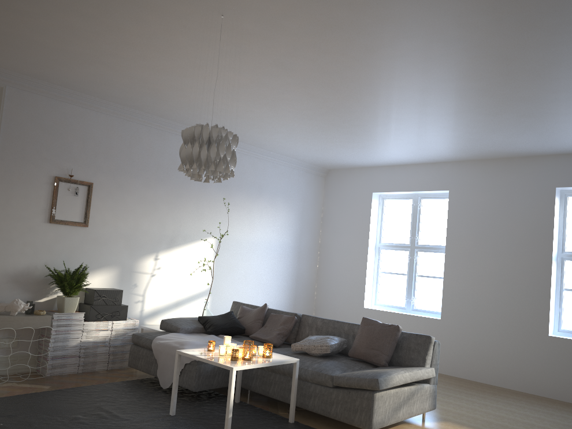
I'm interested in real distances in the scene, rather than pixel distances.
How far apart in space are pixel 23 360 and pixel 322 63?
3874mm

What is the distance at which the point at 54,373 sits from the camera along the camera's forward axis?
4852 millimetres

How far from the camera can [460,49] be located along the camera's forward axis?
3.43m

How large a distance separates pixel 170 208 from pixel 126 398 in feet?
7.98

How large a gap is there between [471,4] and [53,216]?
4180mm

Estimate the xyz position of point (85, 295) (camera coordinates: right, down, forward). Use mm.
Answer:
(-2082, 842, 5331)

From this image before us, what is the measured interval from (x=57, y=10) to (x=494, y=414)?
4.97 meters

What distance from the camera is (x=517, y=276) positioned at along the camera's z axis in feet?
20.1

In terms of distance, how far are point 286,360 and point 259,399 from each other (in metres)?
0.87

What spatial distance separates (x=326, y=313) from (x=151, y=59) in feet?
16.5

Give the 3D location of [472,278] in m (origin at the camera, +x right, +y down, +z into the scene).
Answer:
(2.37, 0.81, 6.47)

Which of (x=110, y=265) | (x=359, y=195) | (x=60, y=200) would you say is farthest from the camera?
(x=359, y=195)

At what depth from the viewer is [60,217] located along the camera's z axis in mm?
5154

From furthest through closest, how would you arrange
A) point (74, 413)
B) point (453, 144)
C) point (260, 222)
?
point (260, 222) → point (453, 144) → point (74, 413)

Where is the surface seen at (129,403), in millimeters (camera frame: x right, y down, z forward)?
(-1282, 1550, 4187)

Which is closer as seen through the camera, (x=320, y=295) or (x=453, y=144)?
(x=453, y=144)

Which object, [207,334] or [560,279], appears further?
[560,279]

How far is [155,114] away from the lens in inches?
227

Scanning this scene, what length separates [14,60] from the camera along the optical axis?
14.6 ft

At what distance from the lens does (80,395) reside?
14.1 ft

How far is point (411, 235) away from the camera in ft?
24.2

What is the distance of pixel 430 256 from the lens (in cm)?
717

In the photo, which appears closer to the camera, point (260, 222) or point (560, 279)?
point (560, 279)
